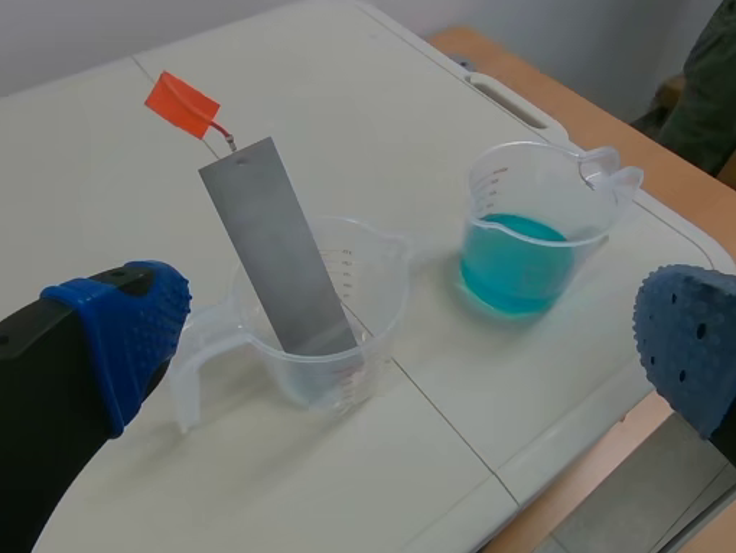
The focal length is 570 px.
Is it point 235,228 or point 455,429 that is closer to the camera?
point 235,228

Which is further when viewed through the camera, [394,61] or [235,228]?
[394,61]

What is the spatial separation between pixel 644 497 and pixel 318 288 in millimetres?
1156

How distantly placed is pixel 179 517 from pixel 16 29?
0.590m

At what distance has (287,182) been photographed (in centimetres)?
31.8

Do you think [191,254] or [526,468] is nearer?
[526,468]

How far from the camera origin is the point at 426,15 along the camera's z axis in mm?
951

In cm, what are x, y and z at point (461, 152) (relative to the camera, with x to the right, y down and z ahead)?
(8.3, -11.2, 51.0)

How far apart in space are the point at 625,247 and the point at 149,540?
0.384 meters

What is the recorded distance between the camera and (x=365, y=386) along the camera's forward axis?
1.178 feet

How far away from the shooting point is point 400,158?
50.1 centimetres

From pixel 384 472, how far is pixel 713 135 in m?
1.190

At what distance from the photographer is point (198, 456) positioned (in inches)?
12.92

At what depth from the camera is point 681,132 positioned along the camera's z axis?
123.6 centimetres

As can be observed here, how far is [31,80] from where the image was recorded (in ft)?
2.174

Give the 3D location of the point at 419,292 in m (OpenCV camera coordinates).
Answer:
(0.037, 0.011, 0.410)

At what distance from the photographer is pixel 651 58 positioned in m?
1.492

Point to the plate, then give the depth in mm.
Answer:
[274, 251], 319 mm
